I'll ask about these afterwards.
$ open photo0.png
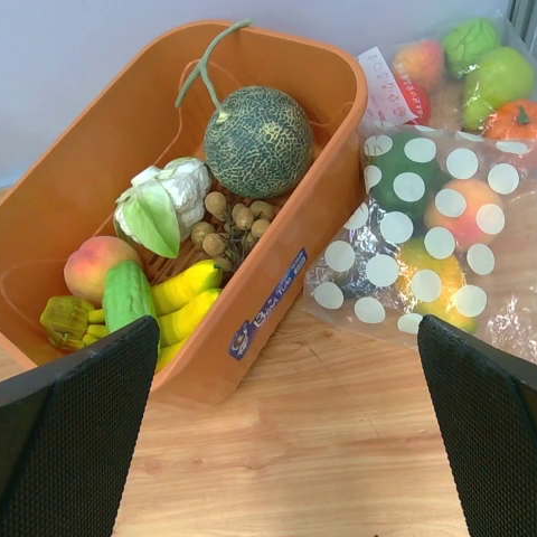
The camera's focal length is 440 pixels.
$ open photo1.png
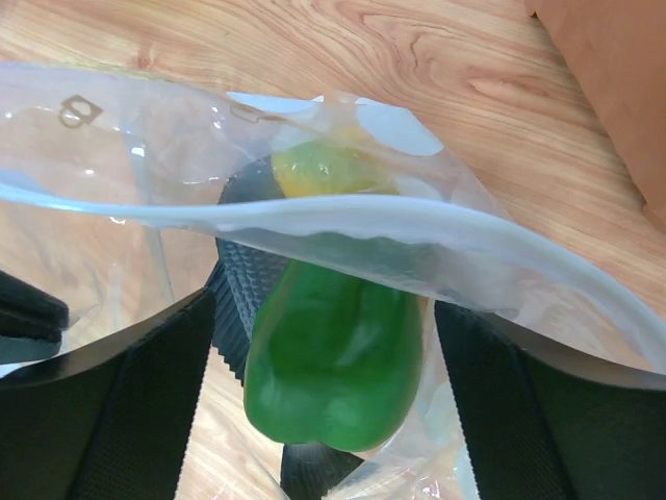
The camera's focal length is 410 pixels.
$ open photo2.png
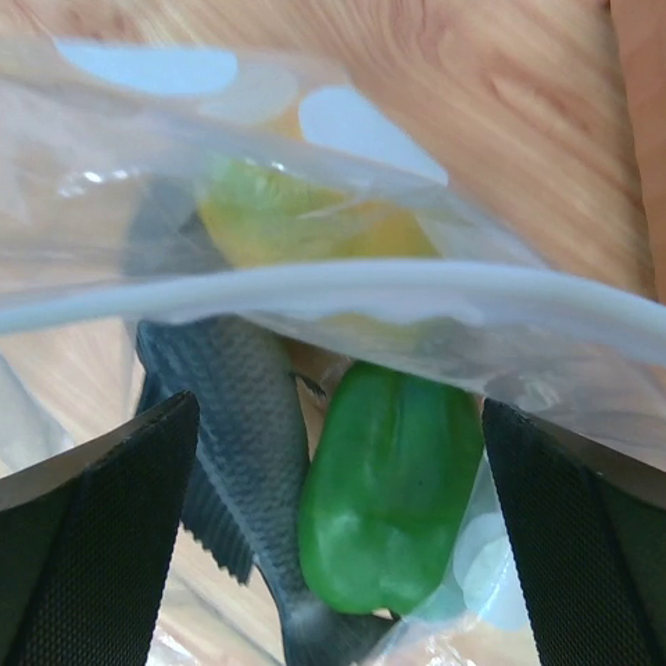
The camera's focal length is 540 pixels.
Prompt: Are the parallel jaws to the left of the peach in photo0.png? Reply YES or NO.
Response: YES

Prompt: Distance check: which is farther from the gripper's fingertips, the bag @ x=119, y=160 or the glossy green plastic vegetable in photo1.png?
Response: bag

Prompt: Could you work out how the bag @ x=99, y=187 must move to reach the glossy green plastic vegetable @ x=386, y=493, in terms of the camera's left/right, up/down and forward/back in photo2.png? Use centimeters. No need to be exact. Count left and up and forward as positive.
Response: (-12, -11, -6)

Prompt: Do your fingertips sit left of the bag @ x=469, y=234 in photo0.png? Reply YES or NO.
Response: YES

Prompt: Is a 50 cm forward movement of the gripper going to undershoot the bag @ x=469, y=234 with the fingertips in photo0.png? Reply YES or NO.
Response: NO

